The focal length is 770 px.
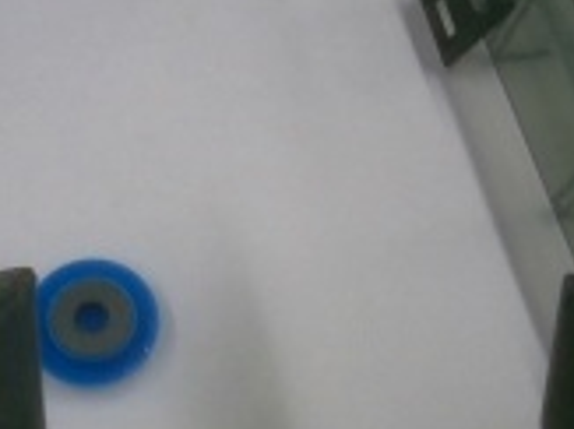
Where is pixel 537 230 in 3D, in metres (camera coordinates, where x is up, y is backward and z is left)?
(-0.004, -0.200, -0.063)

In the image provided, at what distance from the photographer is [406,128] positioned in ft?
0.68

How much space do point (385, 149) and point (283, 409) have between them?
0.07 meters

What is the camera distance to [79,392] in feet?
0.54

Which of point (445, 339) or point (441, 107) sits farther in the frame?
point (441, 107)

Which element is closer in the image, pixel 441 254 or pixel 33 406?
pixel 33 406

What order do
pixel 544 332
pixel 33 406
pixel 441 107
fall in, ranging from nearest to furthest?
pixel 33 406
pixel 544 332
pixel 441 107

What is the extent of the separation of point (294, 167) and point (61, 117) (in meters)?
0.06

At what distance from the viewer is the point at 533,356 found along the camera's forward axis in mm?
185

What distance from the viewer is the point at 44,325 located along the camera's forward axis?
0.17m

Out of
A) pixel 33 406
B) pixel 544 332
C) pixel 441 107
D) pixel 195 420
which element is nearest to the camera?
pixel 33 406

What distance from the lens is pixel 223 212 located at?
189 mm

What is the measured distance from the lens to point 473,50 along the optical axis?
0.22m

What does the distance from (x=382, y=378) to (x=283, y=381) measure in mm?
23

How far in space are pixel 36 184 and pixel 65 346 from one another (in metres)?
0.04

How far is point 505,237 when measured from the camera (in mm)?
198

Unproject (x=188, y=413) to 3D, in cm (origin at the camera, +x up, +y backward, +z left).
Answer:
(-4.4, -16.6, 2.2)

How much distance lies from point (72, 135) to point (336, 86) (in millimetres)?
71

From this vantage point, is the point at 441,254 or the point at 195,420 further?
the point at 441,254

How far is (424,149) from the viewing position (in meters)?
0.21

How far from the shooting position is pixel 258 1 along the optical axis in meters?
0.22

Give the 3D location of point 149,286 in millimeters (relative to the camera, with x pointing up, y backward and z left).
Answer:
(-17, -177, 32)
